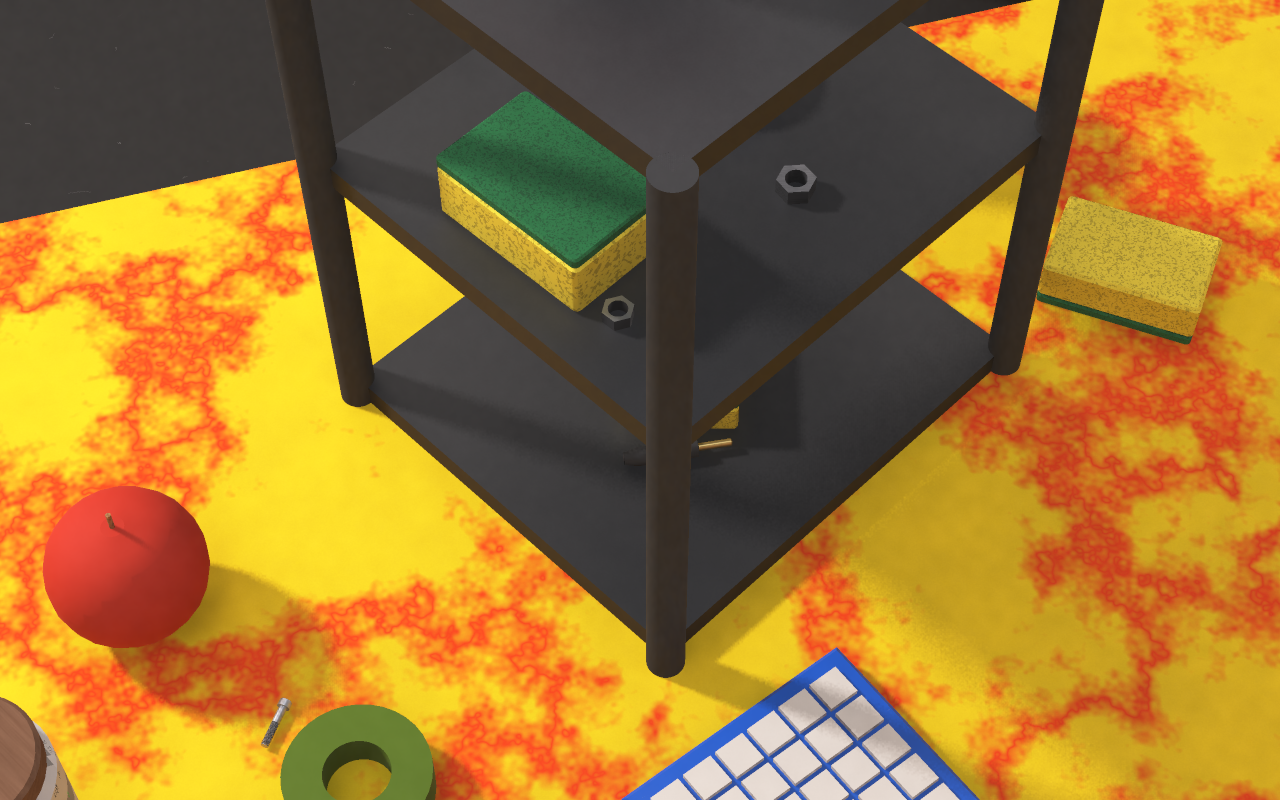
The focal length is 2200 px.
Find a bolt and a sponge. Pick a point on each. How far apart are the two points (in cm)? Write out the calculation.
Bolt: pixel (276, 721), depth ≈ 104.2 cm
Sponge: pixel (547, 199), depth ≈ 94.7 cm
Offset in the image plane ≈ 27.3 cm
Depth offset = 104.2 - 94.7 = 9.5 cm
Distance = sqrt(offset in the image plane^2 + depth offset^2) = sqrt(27.3^2 + 9.5^2) = 28.9 cm
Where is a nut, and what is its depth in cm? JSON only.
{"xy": [799, 177], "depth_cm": 99.8}
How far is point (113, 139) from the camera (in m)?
2.146
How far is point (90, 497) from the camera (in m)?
1.046
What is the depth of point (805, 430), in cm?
112.9
